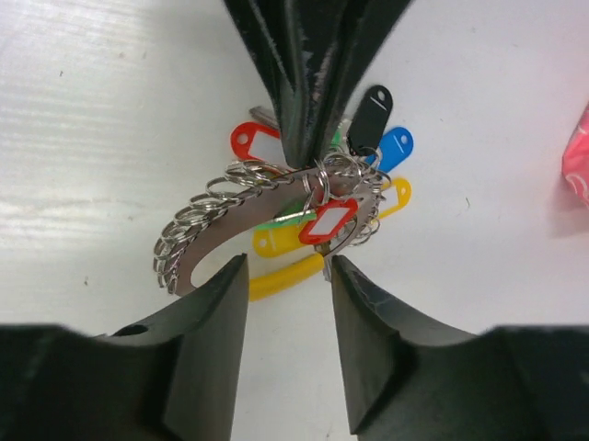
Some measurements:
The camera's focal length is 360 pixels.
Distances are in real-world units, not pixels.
**Question:** Pixel <216, 38> from pixel <385, 152>, distance? Roughly is fine.
**Answer:** 5 inches

**Question:** Depth order question: does pixel <466, 92> come after pixel <11, 202> going away from the camera? (Y/N)
**Answer:** Y

**Question:** How far away from the viewer does pixel <385, 152> sit? Roughly is fine.
**Answer:** 9 inches

